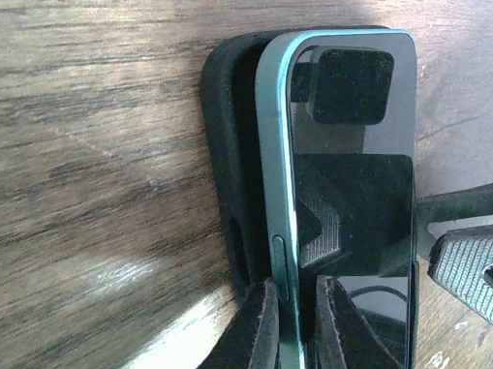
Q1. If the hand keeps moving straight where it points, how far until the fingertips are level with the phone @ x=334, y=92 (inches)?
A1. Approx. 1.0 in.

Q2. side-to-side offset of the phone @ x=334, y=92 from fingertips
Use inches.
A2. Just about 0.4 in to the right.

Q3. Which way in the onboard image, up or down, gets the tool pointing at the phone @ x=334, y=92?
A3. Camera frame says up.

